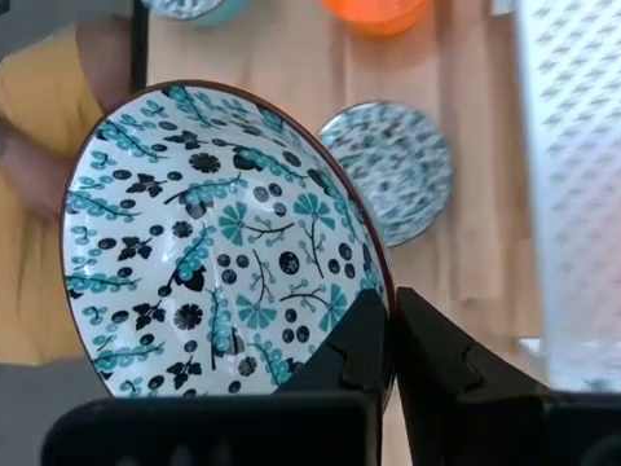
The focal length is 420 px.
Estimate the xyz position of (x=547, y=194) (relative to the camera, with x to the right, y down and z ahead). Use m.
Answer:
(0.128, -0.021, 0.215)

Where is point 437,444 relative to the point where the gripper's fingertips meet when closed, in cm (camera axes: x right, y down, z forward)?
(-0.1, 1.4, -4.4)

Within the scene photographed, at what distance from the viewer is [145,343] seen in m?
0.160

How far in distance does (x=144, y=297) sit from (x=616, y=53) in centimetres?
26.1

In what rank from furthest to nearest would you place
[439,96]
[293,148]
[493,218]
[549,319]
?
[439,96] → [493,218] → [549,319] → [293,148]

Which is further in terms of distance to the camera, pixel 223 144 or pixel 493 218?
pixel 493 218

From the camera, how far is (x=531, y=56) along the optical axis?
0.226 metres

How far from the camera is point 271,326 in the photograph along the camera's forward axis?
0.514ft

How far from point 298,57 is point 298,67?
1.1 centimetres

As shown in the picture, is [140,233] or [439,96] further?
[439,96]

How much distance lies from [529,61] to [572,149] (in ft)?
0.184

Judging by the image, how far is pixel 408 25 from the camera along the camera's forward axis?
15.05 inches

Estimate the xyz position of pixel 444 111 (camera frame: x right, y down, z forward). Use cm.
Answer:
(12.3, -11.1, 37.6)

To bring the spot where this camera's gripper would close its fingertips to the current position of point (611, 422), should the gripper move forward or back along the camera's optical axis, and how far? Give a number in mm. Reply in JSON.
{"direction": "back", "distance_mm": 74}

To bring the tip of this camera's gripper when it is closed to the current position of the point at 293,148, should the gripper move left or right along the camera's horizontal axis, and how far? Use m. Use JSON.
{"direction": "left", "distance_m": 0.026}

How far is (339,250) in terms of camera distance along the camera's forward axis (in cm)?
13.4

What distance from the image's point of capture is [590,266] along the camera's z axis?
20.5 cm

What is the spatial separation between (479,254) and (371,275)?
0.268 m

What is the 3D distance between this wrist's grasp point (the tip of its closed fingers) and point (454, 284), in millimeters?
271

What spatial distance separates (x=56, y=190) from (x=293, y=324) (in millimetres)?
638

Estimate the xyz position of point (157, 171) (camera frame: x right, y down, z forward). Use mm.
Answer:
(-51, -21, 146)

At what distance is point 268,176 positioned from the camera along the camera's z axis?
142 mm

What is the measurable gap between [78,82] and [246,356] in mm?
694

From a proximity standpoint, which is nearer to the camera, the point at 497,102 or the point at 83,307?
the point at 83,307

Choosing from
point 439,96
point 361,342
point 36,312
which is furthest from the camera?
point 36,312

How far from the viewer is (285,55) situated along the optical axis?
0.437 metres

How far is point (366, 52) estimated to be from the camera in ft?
1.335
